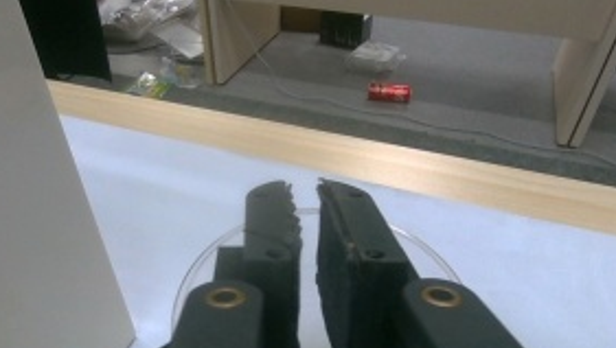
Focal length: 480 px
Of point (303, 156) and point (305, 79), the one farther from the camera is point (305, 79).
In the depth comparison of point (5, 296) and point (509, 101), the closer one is point (5, 296).
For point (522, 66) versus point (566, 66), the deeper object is point (522, 66).
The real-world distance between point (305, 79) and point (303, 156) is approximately 146 cm.
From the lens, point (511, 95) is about 171 cm away.
